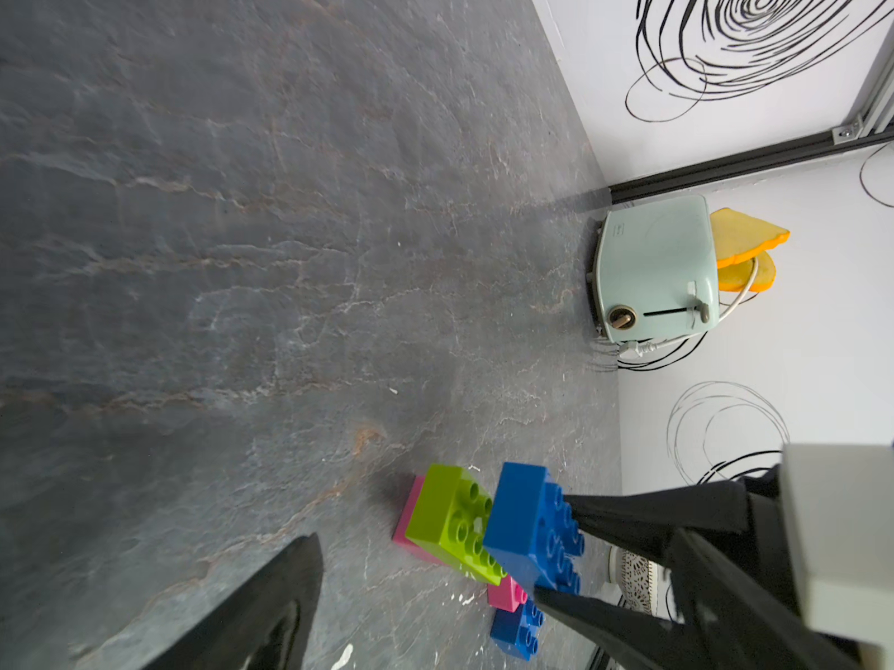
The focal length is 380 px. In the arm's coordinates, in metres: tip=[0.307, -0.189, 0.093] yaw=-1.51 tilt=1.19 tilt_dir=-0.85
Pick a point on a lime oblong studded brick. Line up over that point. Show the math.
Lime oblong studded brick: pixel (450, 517)
Going straight down, the gripper lands at: (279, 506)
Gap right in the image ≈ 0.051 m
Gap up in the image ≈ -0.012 m
Image right, in the arm's axes = (cos(yaw), sin(yaw)) = (cos(-1.51), sin(-1.51)) = (0.061, -0.998)
Image up, in the arm's axes = (-sin(yaw), cos(yaw)) = (0.998, 0.061)
Move = gap right × image right + gap up × image up = 0.051 × (0.061, -0.998) + (-0.012) × (0.998, 0.061) = (-0.009, -0.052) m
Target = tip + move = (0.307, -0.189) + (-0.009, -0.052) = (0.298, -0.241) m
Distance to move = √((-0.009)² + (-0.052)²) = 0.053 m
Already lined up (within 0.02 m)? 0.053 ≥ 0.02, so no
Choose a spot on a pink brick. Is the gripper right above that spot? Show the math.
Pink brick: pixel (505, 596)
Going straight down, the gripper lands at: (279, 506)
Gap right in the image ≈ 0.150 m
Gap up in the image ≈ -0.086 m
Image right, in the arm's axes = (cos(yaw), sin(yaw)) = (cos(-1.51), sin(-1.51)) = (0.061, -0.998)
Image up, in the arm's axes = (-sin(yaw), cos(yaw)) = (0.998, 0.061)
Move = gap right × image right + gap up × image up = 0.150 × (0.061, -0.998) + (-0.086) × (0.998, 0.061) = (-0.077, -0.155) m
Target = tip + move = (0.307, -0.189) + (-0.077, -0.155) = (0.230, -0.344) m
Distance to move = √((-0.077)² + (-0.155)²) = 0.173 m
Lined up (within 0.02 m)? 0.173 ≥ 0.02, so no
